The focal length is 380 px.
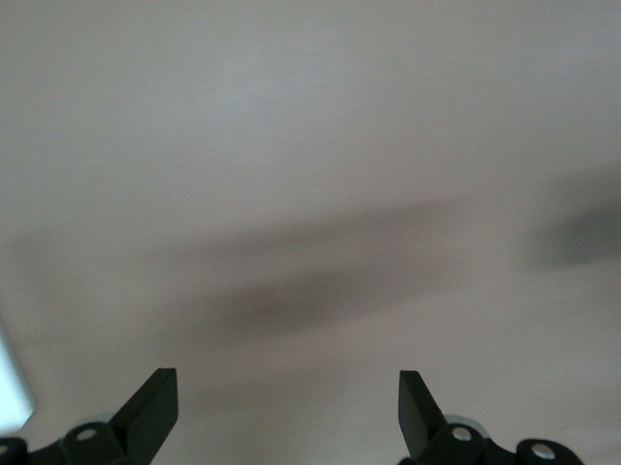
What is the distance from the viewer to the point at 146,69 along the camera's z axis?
380 millimetres

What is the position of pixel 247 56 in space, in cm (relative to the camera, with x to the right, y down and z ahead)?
(-6.8, -18.7, 38.8)

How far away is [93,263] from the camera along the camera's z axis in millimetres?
417

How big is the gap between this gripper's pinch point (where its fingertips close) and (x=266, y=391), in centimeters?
34.5

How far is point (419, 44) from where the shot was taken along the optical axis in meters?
0.405

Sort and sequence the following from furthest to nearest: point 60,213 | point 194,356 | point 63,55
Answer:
point 194,356, point 60,213, point 63,55

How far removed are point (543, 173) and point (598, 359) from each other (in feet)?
0.943

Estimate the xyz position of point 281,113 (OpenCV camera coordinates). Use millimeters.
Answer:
(-34, -133, 405)

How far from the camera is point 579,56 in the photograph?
0.427 meters

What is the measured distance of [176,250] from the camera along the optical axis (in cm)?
42.4

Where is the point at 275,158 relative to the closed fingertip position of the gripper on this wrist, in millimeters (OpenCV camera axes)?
(-32, -149, 250)

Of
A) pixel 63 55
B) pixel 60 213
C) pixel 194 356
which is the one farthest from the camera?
pixel 194 356

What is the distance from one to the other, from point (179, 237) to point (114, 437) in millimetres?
332

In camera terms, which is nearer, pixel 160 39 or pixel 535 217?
pixel 160 39

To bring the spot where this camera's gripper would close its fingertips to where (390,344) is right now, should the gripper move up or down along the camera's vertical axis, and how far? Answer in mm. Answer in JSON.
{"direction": "down", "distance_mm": 76}

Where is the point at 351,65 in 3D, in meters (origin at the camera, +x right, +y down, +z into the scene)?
(0.041, -0.184, 0.402)

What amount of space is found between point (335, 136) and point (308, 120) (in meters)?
0.034

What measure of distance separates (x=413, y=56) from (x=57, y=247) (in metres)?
0.442

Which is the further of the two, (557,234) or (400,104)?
(557,234)

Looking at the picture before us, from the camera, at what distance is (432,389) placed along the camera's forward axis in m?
0.505

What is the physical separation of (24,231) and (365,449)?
49.8cm

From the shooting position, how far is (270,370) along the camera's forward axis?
47.1cm

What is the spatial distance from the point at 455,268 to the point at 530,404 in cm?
24.5

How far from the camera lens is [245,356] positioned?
46.3 centimetres

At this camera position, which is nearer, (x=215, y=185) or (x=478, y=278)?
(x=215, y=185)

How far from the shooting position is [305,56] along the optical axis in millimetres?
395

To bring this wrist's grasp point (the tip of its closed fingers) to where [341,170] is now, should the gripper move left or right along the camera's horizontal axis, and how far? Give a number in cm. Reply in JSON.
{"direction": "right", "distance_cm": 4.1}
